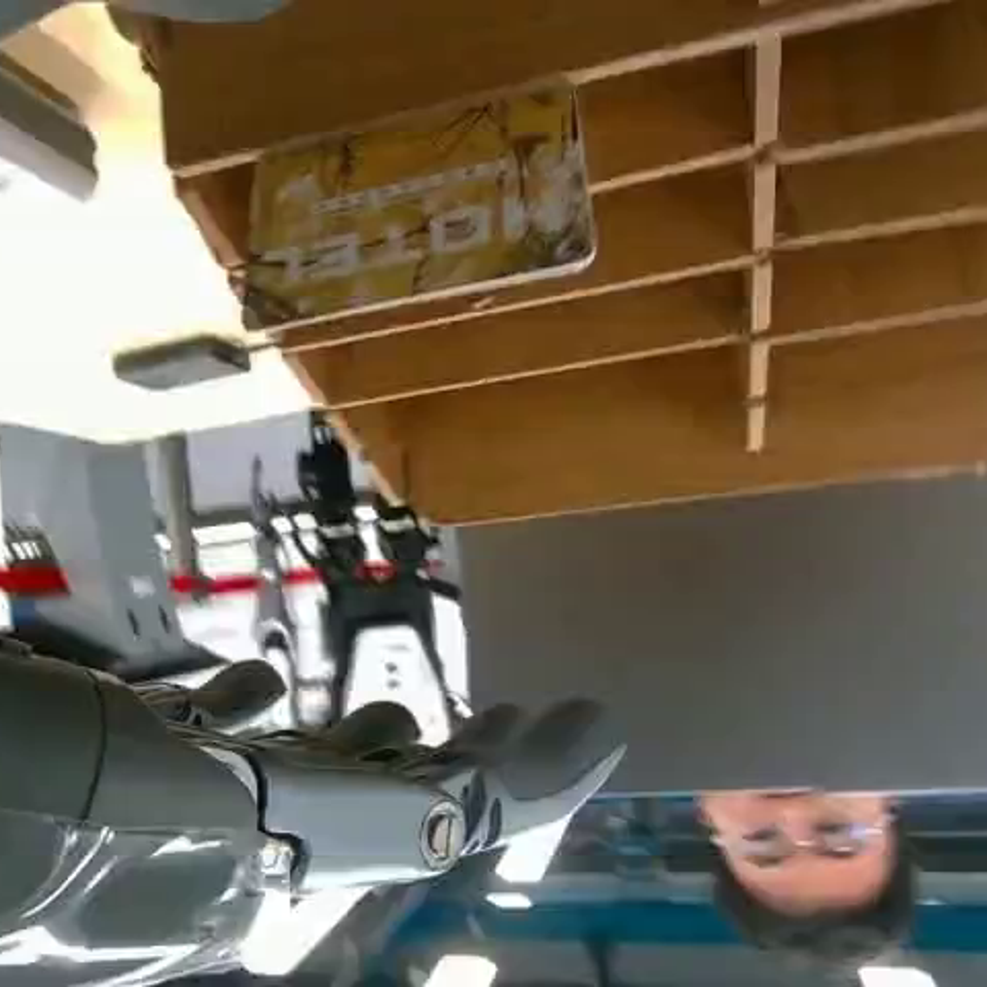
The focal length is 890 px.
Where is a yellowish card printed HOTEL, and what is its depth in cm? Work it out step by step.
Pixel: (420, 200)
Edge pixels: (249, 238), (584, 171)
Size in pixels = √((584 - 249)² + (238 - 171)²) = 342 px
True size ≈ 5.3 cm
Depth = focal length · true size / size in pixels = 890 · 5.3 / 342 = 13.8 cm
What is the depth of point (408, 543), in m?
2.414
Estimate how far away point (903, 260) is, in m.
0.187
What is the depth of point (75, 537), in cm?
156.5
